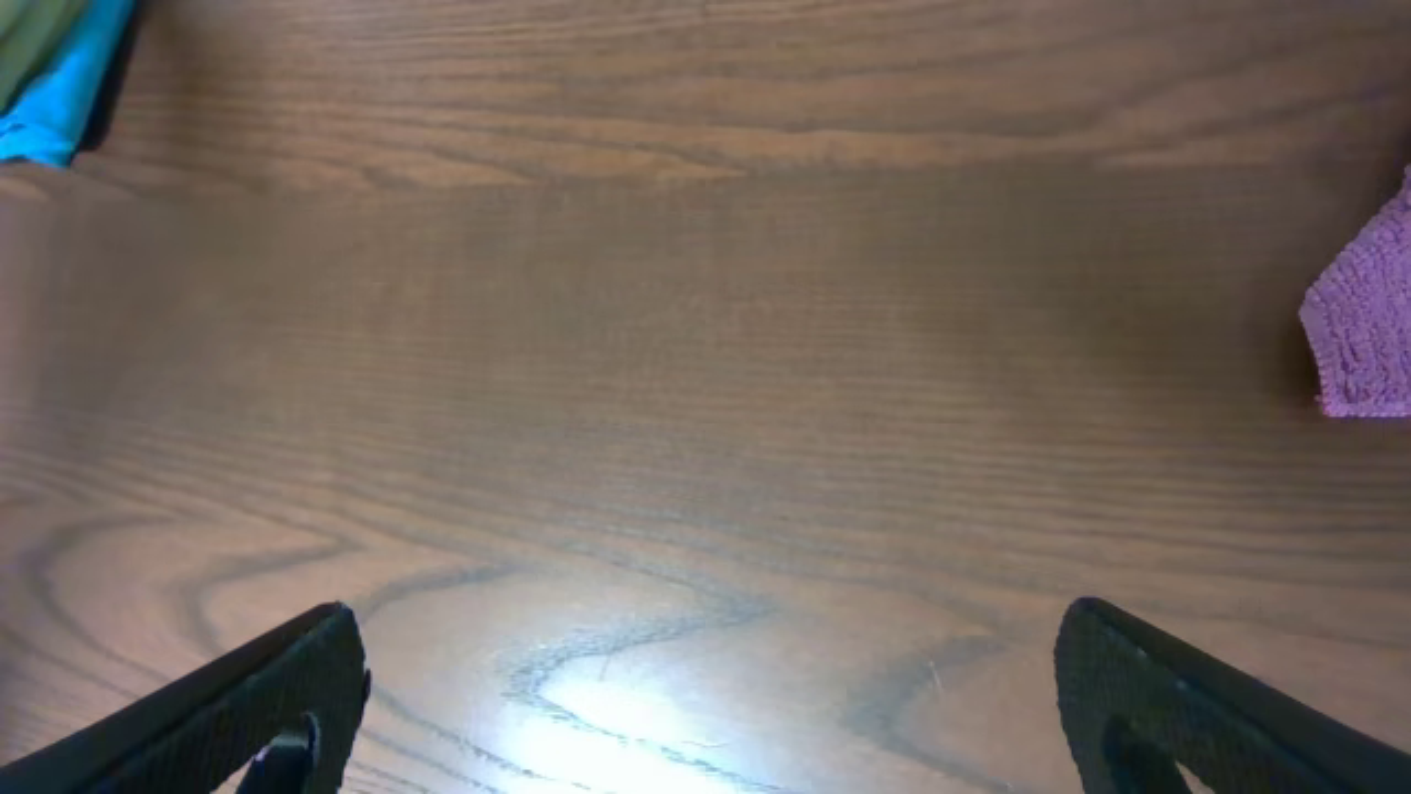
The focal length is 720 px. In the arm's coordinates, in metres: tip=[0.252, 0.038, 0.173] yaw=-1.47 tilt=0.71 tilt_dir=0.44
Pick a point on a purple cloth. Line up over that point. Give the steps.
Purple cloth: at (1354, 312)
Spot straight below the gripper: (835, 598)
Offset right in the picture ≈ 0.173 m
Offset up in the picture ≈ 0.093 m
Picture right, in the arm's axes = (cos(yaw), sin(yaw)) = (cos(-1.47), sin(-1.47)) = (0.101, -0.995)
Picture up, in the arm's axes = (-sin(yaw), cos(yaw)) = (0.995, 0.101)
Move = offset right × picture right + offset up × picture up = 0.173 × (0.101, -0.995) + 0.093 × (0.995, 0.101) = (0.110, -0.163) m
New position = tip + move = (0.252, 0.038) + (0.110, -0.163) = (0.362, -0.125) m
Length of the move = √(0.110² + (-0.163)²) = 0.197 m
Lined up before the move (within 0.02 m)? 0.197 ≥ 0.02, so no
